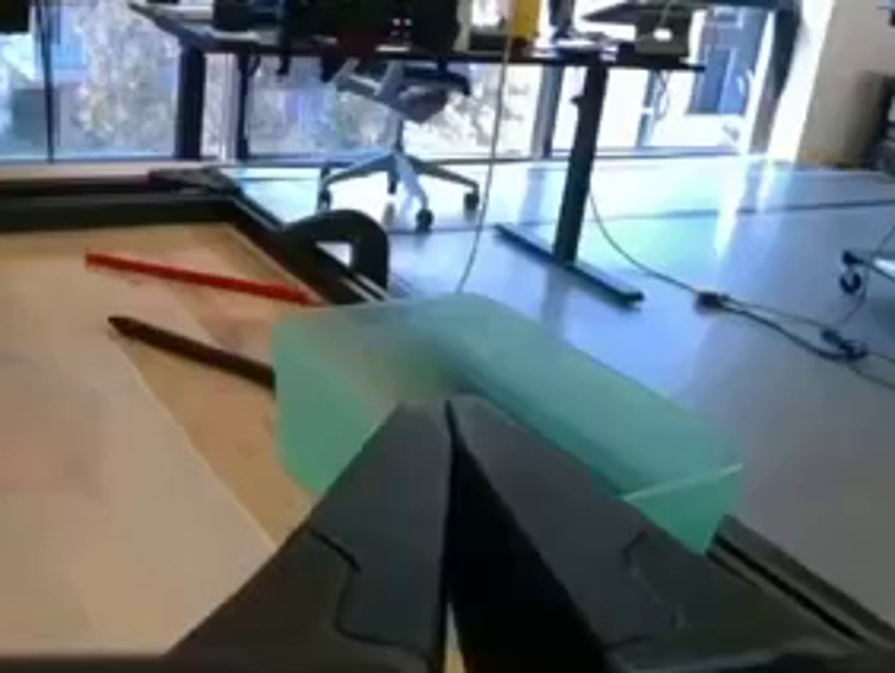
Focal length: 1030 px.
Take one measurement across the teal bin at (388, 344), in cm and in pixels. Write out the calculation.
Actual size ≈ 19.5 cm
Opposite edges: (277, 377), (732, 445)
Size in pixels = √((732 − 277)² + (445 − 377)²) = 460 px
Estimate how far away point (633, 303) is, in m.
3.334
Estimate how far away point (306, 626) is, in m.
0.061
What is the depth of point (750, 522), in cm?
215.0
